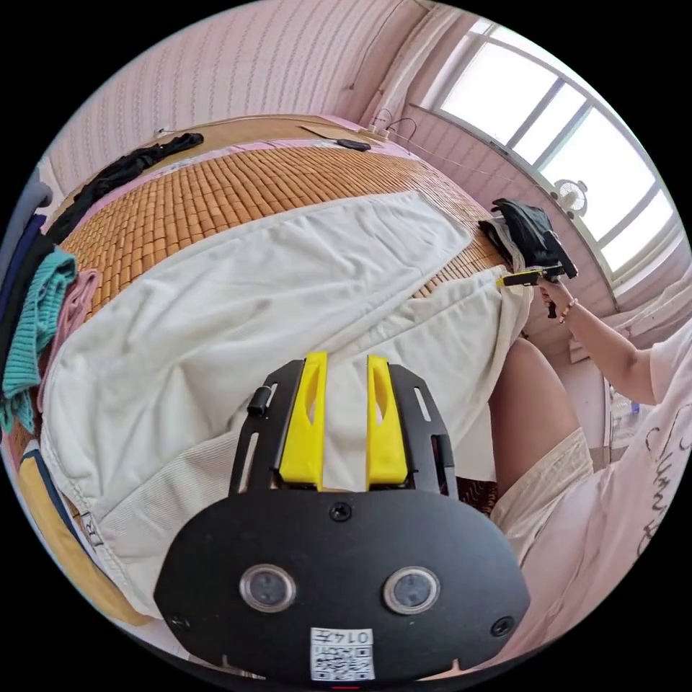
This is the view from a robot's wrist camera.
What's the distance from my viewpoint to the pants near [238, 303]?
Maybe 21.3 cm.
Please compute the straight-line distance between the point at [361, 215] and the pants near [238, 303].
About 28.8 cm, straight-line.
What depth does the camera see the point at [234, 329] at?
The point at [234, 329] sits about 20.2 cm away.
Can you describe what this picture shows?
A black gripper with yellow fingers is held over a white garment spread on a bed, with other clothes around it and a person sitting at the right holding a second tool.
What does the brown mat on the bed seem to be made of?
It seems to be made of small pieces of bamboo or wood.
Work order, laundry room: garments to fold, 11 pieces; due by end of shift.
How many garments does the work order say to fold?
The work order says to fold 11 pieces.
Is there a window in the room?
Yes, there is.
